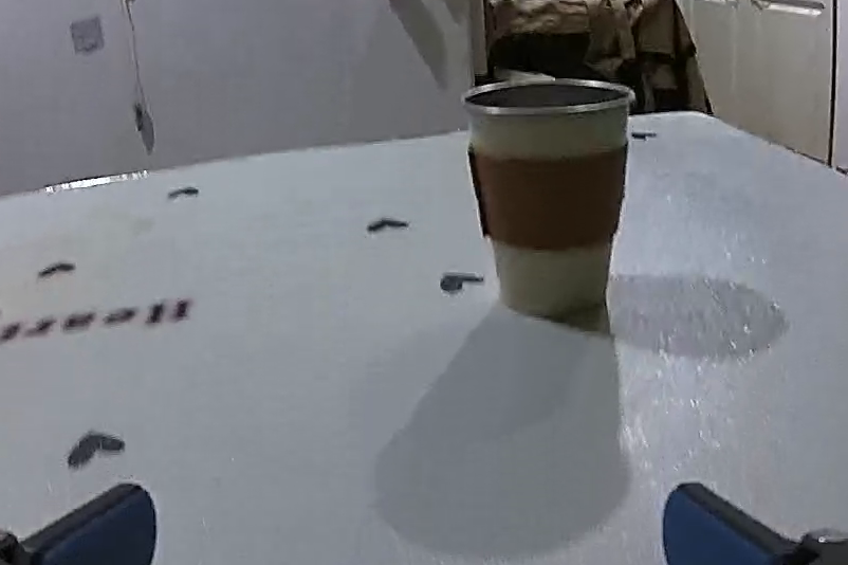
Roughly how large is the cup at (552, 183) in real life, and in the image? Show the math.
True size ≈ 12.1 cm
Edge pixels: (547, 80), (560, 319)
Size in pixels = √((560 - 547)² + (319 - 80)²) = 239 px
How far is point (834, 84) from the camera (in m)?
1.79
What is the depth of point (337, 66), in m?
1.28
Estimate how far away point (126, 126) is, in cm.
126.0
